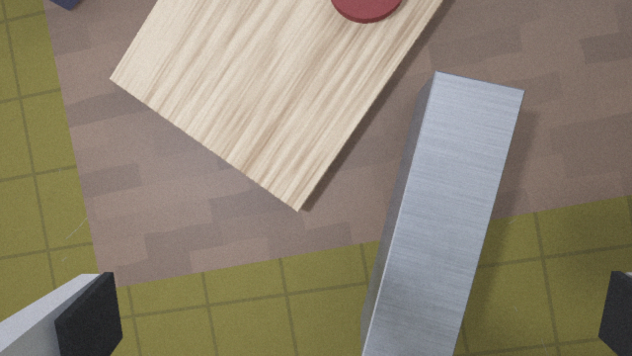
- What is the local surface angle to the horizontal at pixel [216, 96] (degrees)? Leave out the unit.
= 0
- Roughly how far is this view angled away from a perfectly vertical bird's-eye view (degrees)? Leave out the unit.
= 6
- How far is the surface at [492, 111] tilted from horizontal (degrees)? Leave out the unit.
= 0
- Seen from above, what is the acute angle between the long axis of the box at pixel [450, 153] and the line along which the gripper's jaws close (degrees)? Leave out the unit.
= 76
